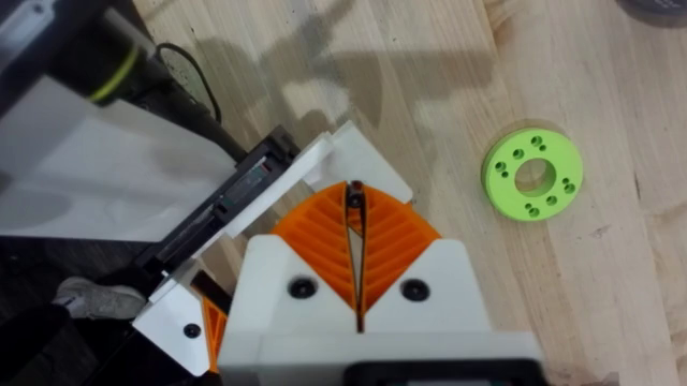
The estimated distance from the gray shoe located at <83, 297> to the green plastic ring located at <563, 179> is 144.6 cm.
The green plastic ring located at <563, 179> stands 2.1 cm high.
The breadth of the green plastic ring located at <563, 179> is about 8.7 cm.
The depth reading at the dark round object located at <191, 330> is 23.4 cm.
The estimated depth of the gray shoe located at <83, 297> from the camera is 127.5 cm.
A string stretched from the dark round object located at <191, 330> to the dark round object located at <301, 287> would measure 17.1 cm.
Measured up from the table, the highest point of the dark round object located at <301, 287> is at 29.3 cm.
